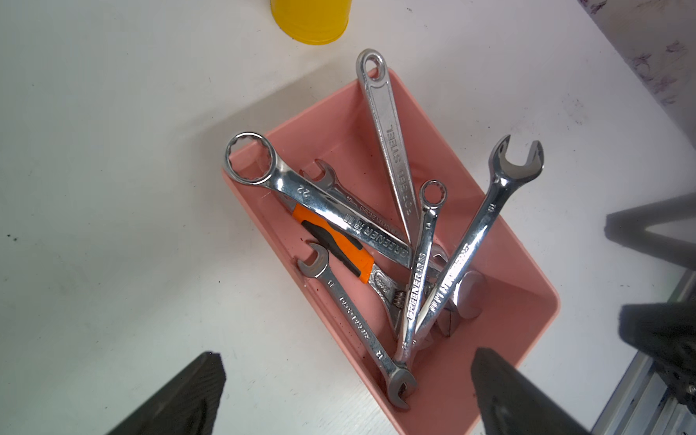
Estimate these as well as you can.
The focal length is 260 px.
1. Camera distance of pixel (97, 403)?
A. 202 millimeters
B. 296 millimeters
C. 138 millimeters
A. 202 millimeters
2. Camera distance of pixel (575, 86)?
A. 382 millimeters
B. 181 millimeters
A. 382 millimeters
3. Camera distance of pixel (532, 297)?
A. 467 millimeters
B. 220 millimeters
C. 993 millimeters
B. 220 millimeters
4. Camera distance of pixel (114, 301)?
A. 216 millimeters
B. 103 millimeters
A. 216 millimeters
